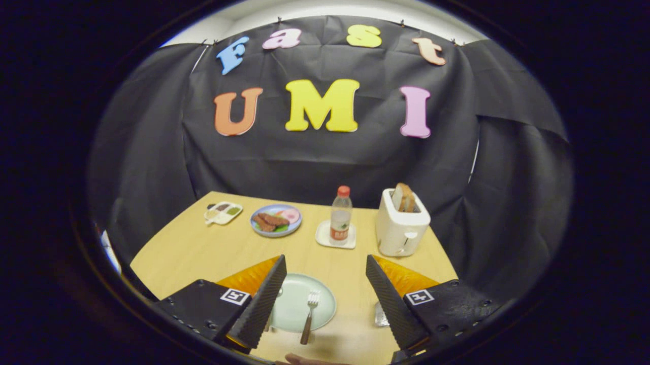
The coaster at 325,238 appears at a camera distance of 52.8 centimeters.
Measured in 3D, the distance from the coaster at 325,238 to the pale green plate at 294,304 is 28.4 centimeters.
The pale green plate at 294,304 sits 27.7 centimeters from the camera.
